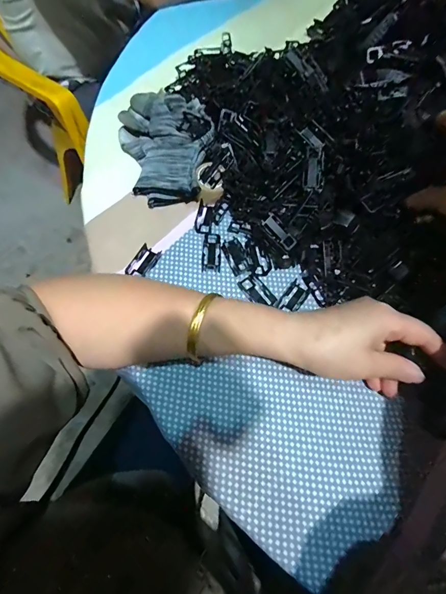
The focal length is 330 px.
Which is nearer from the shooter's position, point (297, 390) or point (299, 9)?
point (297, 390)

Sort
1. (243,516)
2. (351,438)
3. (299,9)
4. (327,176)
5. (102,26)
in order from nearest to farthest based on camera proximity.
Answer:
(243,516), (351,438), (327,176), (299,9), (102,26)

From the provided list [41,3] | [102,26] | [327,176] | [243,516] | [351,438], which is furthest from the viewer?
[102,26]

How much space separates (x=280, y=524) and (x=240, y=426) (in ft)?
0.25

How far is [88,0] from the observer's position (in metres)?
0.71

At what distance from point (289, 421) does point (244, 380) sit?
0.162ft

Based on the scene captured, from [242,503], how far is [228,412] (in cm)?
6.7

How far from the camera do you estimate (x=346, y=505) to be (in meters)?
0.25

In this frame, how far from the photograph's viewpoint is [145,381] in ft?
0.95

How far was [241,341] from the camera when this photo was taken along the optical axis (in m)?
0.25

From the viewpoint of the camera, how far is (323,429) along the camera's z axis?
0.28 metres

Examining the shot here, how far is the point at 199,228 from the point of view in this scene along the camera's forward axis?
353 mm

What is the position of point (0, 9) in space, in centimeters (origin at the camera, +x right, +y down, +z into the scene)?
(-51.1, -66.0, 76.0)

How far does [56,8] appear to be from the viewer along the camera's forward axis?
70.9cm

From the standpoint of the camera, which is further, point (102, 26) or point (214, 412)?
point (102, 26)

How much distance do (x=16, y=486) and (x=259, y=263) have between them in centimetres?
26.9

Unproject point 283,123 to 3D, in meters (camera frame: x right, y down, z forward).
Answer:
(0.063, -0.180, 0.342)

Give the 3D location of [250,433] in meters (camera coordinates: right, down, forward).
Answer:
(0.023, 0.113, 0.273)

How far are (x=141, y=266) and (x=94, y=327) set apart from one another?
0.10m

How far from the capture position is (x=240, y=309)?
0.26 metres

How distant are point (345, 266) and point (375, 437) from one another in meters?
0.15

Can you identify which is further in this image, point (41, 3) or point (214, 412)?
point (41, 3)

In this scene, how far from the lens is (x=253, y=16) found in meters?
0.54
